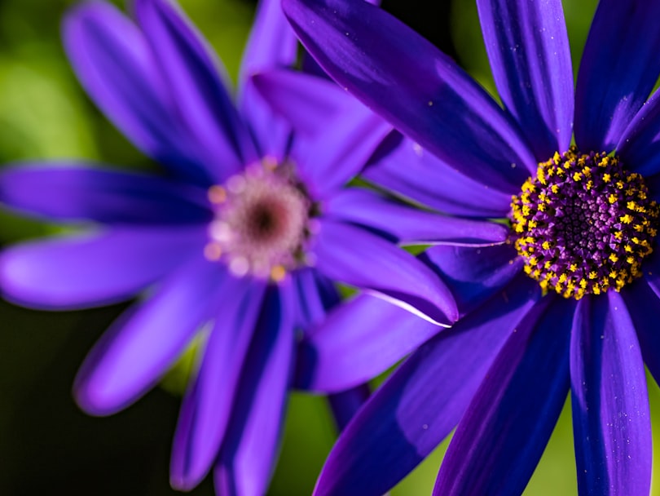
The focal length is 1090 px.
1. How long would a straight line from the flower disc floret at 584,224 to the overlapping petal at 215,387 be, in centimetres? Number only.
3.8
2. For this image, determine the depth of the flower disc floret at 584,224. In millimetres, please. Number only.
86
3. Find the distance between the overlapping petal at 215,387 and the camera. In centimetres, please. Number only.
9.9
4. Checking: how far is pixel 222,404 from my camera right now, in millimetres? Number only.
98
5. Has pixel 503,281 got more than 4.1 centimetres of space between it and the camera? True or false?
true
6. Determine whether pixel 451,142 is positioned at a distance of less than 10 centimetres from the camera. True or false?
true
